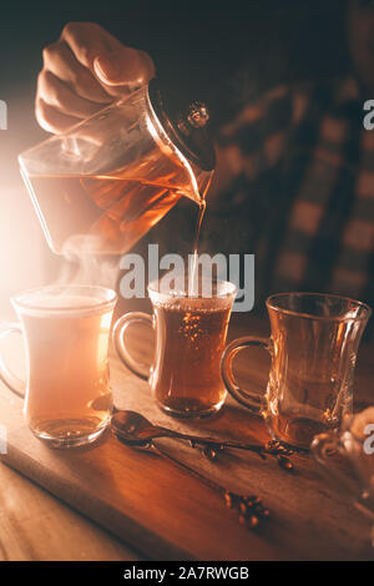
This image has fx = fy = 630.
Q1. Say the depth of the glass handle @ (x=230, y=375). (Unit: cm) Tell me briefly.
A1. Close to 46.3cm.

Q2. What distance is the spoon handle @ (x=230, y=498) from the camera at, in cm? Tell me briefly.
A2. The spoon handle @ (x=230, y=498) sits about 39.3cm away.

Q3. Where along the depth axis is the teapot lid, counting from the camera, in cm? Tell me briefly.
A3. Depth: 46.8cm.

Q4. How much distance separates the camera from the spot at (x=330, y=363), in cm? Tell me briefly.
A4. It's about 43.1cm away.

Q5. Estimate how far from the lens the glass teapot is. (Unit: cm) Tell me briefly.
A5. 48.2cm, roughly.

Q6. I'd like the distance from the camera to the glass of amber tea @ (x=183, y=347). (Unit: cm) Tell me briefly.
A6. The depth is 48.0cm.

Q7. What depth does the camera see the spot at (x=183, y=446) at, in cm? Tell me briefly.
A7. Roughly 45.5cm from the viewpoint.

